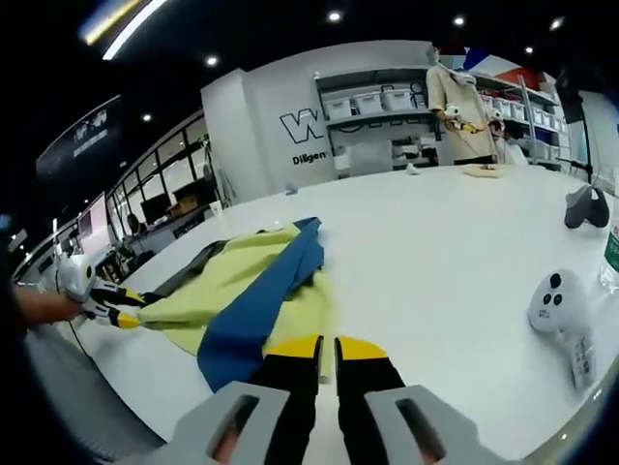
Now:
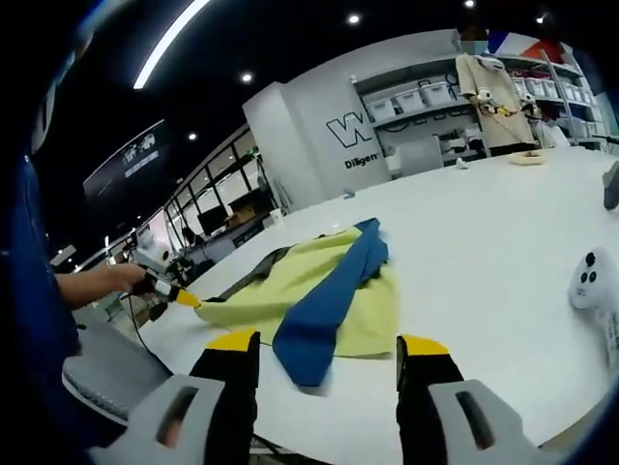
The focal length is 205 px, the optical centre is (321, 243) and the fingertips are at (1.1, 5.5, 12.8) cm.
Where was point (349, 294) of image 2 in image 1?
[278, 303]
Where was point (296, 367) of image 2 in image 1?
[220, 382]
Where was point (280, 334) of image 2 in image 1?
[203, 344]
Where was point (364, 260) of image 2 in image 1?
[297, 264]
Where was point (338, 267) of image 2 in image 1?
[270, 270]
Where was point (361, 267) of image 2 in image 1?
[293, 272]
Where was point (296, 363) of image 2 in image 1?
[220, 378]
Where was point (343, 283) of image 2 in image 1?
[274, 288]
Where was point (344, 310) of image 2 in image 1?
[272, 321]
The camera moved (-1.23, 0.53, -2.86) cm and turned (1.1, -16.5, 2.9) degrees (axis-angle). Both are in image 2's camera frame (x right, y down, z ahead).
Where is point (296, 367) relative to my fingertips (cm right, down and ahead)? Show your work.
Same point in image 1: (220, 382)
Lens distortion: too large to triangulate
Depth: about 18.3 cm
Right of the camera: about -2.5 cm
Down from the camera: about 12.8 cm
Offset = (right, down, depth) - fingertips = (-2.5, 12.8, 18.3) - (1.1, 5.5, 12.8) = (-3.6, 7.3, 5.5) cm
Is that point where the fingertips would close? no
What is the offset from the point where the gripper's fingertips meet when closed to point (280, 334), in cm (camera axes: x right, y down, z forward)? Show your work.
Same point in image 1: (203, 344)
Lens distortion: too large to triangulate
Depth: about 23.2 cm
Right of the camera: about -5.1 cm
Down from the camera: about 11.3 cm
Offset = (right, down, depth) - fingertips = (-5.1, 11.3, 23.2) - (1.1, 5.5, 12.8) = (-6.2, 5.8, 10.4) cm
Is that point where the fingertips would close? no
